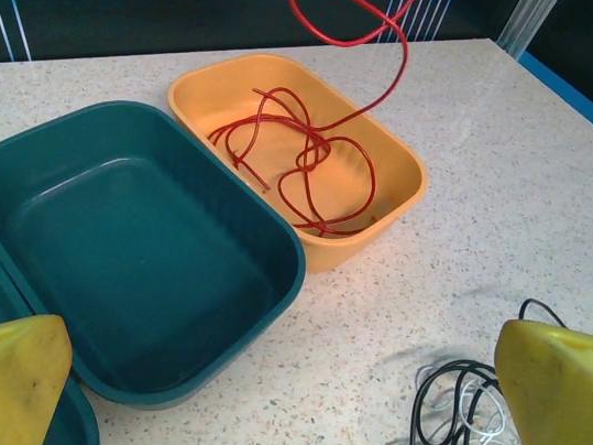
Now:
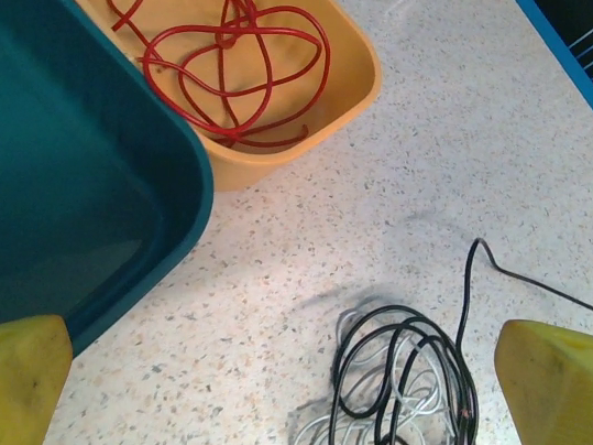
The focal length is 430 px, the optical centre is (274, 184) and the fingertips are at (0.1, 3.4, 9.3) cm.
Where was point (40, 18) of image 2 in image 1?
[190, 164]
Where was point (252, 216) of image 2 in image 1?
[338, 291]
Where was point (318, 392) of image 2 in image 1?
[403, 432]
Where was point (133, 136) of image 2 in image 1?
[251, 236]
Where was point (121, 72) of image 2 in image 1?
[241, 191]
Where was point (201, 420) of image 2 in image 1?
[308, 444]
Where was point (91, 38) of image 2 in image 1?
[223, 172]
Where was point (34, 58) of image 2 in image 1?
[186, 192]
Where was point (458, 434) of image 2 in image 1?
out of view
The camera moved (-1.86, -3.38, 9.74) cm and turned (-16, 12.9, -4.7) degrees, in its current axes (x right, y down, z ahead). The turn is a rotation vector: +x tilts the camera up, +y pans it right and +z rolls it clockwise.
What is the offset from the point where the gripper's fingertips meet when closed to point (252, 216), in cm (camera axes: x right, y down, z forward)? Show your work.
Same point in image 1: (338, 291)
Lens distortion: small
Without the rotation = (338, 291) rotated by (16, -12.9, 4.7) degrees = (236, 169)
Disparity in y = 169 - 216 = -47 px
Pixels from centre = 169 - 184 = -15 px
Depth = (focal length * move down - pixels from centre * move ahead) / disparity = (430 * (-3.38) - (-15) * 9.74) / (-47) = (-1453.4 - (-146.1)) / (-47) = -1307.3 / (-47) = 27.8 cm
Right of the camera = (x - centre x) * depth / focal length = (252 - 274) * 27.8 / 430 = -1.4 cm
Down from the camera = (y - centre y) * depth / focal length = (216 - 184) * 27.8 / 430 = 2.1 cm
Offset = (right, down, depth) - fingertips = (-1.4, 2.1, 27.8) - (0.1, 3.4, 9.3) = (-1.5, -1.3, 18.5) cm
Between the fingers? no
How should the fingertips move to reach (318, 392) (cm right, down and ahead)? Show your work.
Same point in image 1: (403, 432)
Lens distortion: small
Without the rotation = (403, 432) rotated by (16, -12.9, 4.7) degrees = (281, 290)
Disparity in y = 290 - 392 = -102 px
Pixels from centre = 290 - 184 = 106 px
Depth = (focal length * move down - pixels from centre * move ahead) / disparity = (430 * (-3.38) - 106 * 9.74) / (-102) = (-1453.4 - 1032.44) / (-102) = -2485.84 / (-102) = 24.4 cm
Right of the camera = (x - centre x) * depth / focal length = (318 - 274) * 24.4 / 430 = 2.5 cm
Down from the camera = (y - centre y) * depth / focal length = (392 - 184) * 24.4 / 430 = 11.8 cm
Offset = (right, down, depth) - fingertips = (2.5, 11.8, 24.4) - (0.1, 3.4, 9.3) = (2.4, 8.4, 15.1) cm
Between the fingers? no
